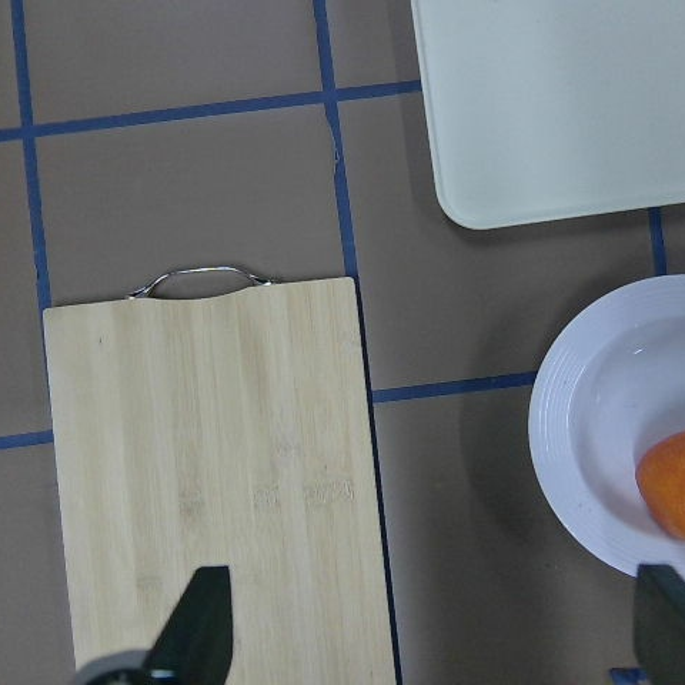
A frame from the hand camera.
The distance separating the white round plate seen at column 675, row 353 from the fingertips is 40.3 centimeters.
